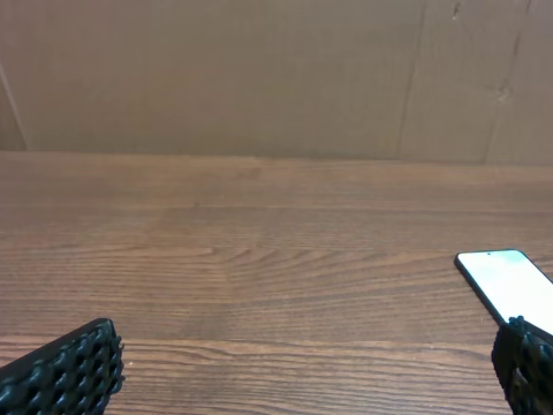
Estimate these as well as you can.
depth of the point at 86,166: 59.2cm
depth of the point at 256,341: 29.9cm
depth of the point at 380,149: 60.4cm
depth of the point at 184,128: 61.6cm
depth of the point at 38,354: 7.7cm
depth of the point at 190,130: 61.7cm
